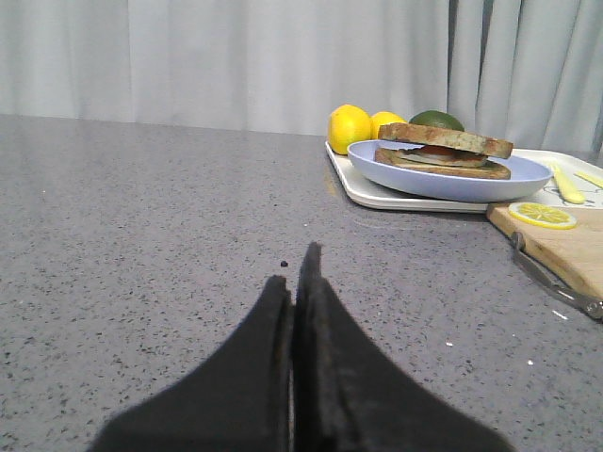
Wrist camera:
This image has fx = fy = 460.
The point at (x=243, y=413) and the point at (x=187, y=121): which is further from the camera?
The point at (x=187, y=121)

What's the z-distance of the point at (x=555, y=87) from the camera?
~794 mm

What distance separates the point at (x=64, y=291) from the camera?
~292 mm

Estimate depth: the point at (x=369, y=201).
~468 mm

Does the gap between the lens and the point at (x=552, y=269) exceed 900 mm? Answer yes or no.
No

